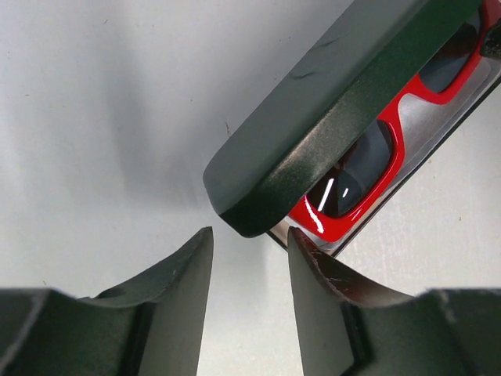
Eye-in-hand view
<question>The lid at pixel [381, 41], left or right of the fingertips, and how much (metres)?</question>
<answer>right: 0.038 m</answer>
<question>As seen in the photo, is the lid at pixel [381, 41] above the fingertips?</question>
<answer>yes</answer>
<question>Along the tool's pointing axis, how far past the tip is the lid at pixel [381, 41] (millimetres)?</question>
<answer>5 mm</answer>
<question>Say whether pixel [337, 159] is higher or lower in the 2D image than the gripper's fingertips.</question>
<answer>higher</answer>
